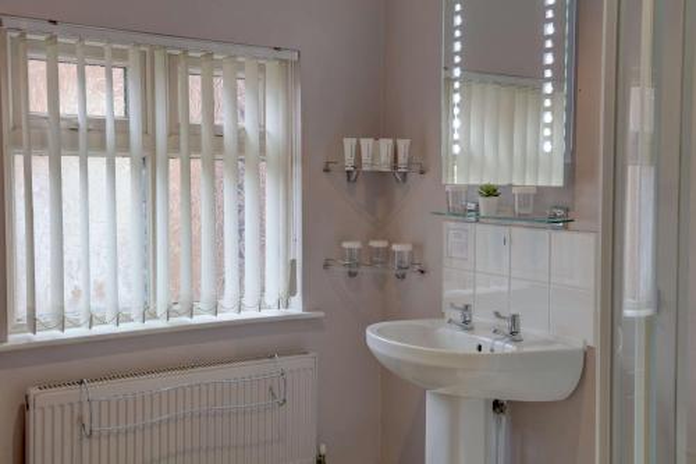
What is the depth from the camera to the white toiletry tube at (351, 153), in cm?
269.5
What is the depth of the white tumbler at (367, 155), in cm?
269.1
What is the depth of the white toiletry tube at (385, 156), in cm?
268.2
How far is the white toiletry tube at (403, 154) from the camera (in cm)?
268.6
